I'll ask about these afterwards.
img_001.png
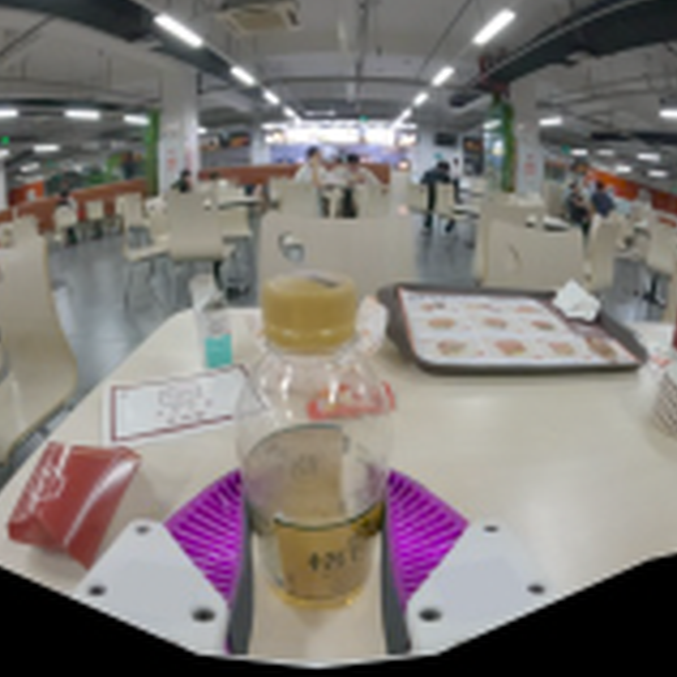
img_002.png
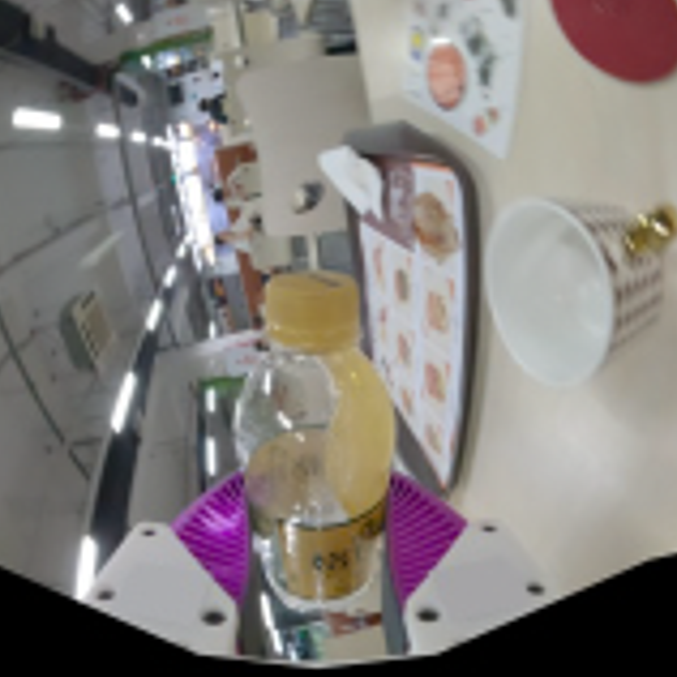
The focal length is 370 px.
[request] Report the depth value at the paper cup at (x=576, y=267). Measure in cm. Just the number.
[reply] 17
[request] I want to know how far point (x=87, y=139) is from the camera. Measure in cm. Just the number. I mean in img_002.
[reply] 458
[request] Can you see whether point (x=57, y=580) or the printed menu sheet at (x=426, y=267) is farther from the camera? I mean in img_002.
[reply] point (x=57, y=580)
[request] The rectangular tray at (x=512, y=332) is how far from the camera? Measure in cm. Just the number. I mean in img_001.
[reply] 51
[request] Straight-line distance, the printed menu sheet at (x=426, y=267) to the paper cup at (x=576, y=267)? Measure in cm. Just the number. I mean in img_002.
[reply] 19
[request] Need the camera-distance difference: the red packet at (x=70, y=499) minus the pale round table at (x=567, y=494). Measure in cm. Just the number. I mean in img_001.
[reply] -6
